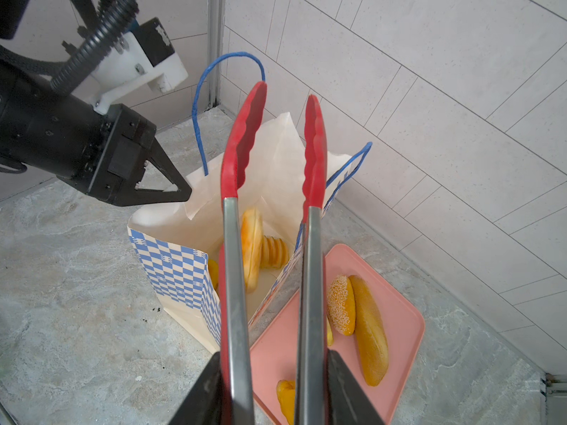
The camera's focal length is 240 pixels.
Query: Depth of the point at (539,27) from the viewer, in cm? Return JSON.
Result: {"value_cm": 37.0}
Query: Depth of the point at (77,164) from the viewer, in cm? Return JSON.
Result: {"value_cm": 17.3}
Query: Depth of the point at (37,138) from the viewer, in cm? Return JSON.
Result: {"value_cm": 15.2}
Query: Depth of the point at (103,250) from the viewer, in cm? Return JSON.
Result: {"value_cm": 45.0}
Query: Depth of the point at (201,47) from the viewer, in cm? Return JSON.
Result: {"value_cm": 67.7}
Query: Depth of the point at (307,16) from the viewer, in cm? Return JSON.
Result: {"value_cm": 53.6}
